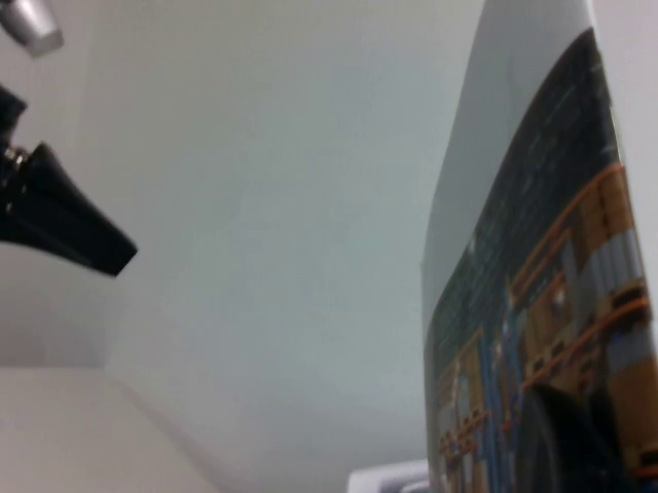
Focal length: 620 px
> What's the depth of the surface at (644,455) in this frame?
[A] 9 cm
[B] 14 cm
A
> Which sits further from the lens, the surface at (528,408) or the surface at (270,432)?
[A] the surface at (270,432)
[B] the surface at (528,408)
A
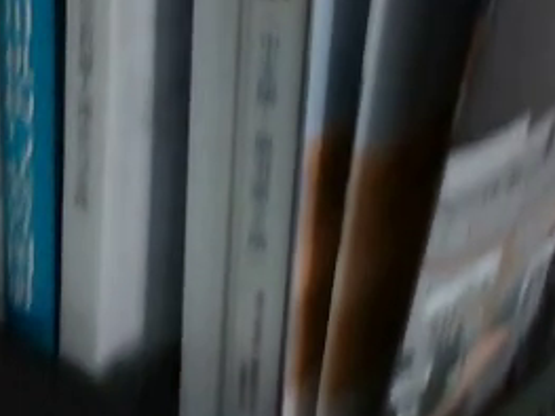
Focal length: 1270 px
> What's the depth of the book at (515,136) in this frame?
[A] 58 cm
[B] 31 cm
B
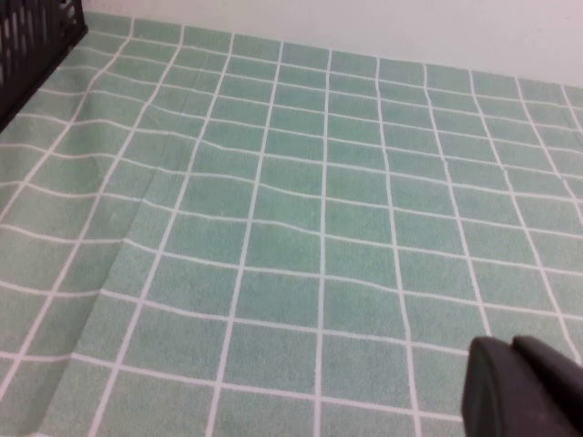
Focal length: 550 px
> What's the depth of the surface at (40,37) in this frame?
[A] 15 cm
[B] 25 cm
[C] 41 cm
C
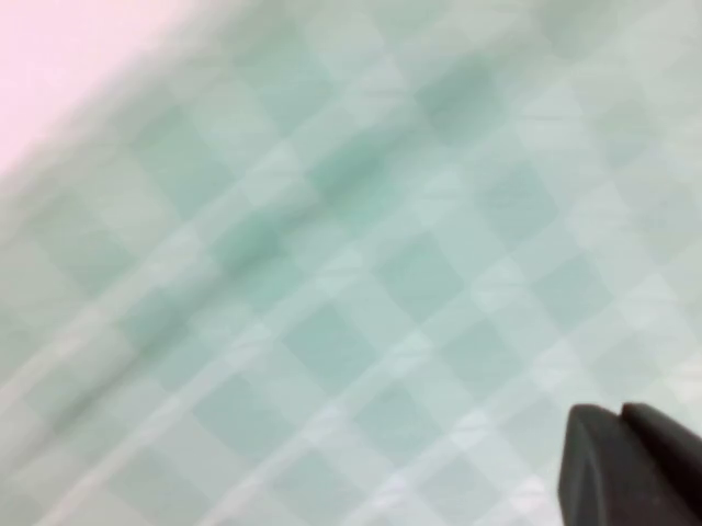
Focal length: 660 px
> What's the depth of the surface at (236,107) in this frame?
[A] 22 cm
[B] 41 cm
A
